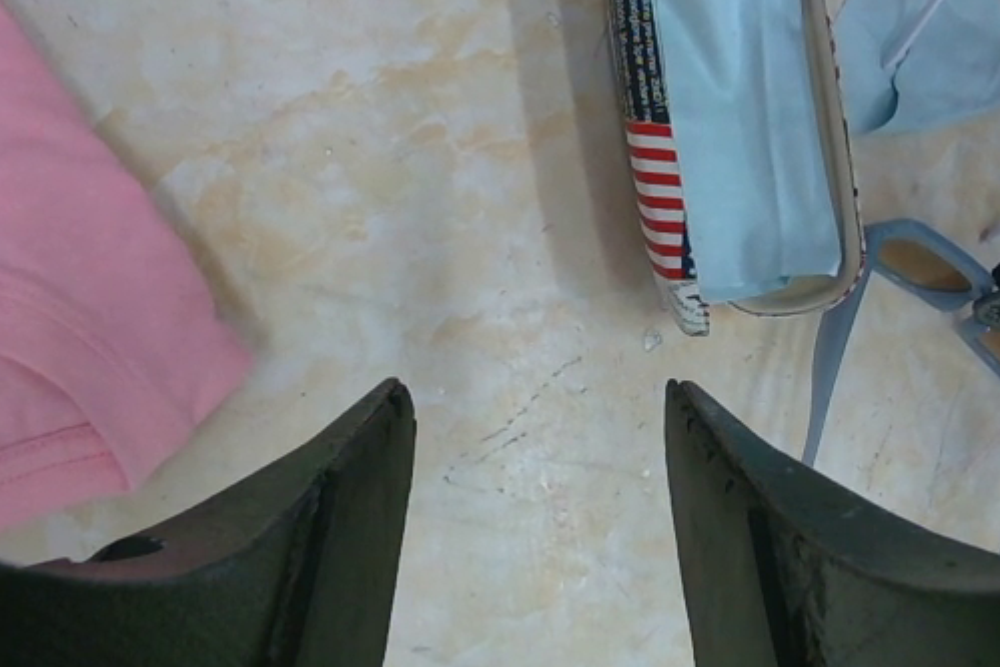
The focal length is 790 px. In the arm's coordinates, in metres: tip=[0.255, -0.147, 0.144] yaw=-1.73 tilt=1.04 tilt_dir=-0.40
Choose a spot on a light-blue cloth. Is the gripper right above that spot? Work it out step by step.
Light-blue cloth: at (972, 61)
Spot straight below the gripper: (400, 399)
Gap right in the picture ≈ 0.276 m
Gap up in the picture ≈ 0.163 m
Picture right, in the arm's axes = (cos(yaw), sin(yaw)) = (cos(-1.73), sin(-1.73)) = (-0.159, -0.987)
Picture up, in the arm's axes = (-sin(yaw), cos(yaw)) = (0.987, -0.159)
Move = gap right × picture right + gap up × picture up = 0.276 × (-0.159, -0.987) + 0.163 × (0.987, -0.159) = (0.117, -0.298) m
New position = tip + move = (0.255, -0.147) + (0.117, -0.298) = (0.372, -0.445) m
Distance to move = √(0.117² + (-0.298)²) = 0.320 m
Lined up (within 0.02 m)? 0.320 ≥ 0.02, so no
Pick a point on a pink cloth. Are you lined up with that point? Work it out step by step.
Pink cloth: at (59, 351)
Spot straight below the gripper: (400, 399)
Gap right in the picture ≈ -0.100 m
Gap up in the picture ≈ 0.012 m
Picture right, in the arm's axes = (cos(yaw), sin(yaw)) = (cos(-1.73), sin(-1.73)) = (-0.159, -0.987)
Picture up, in the arm's axes = (-sin(yaw), cos(yaw)) = (0.987, -0.159)
Move = gap right × picture right + gap up × picture up = -0.100 × (-0.159, -0.987) + 0.012 × (0.987, -0.159) = (0.028, 0.097) m
New position = tip + move = (0.255, -0.147) + (0.028, 0.097) = (0.283, -0.050) m
Distance to move = √(0.028² + 0.097²) = 0.101 m
Lined up (within 0.02 m)? 0.101 ≥ 0.02, so no
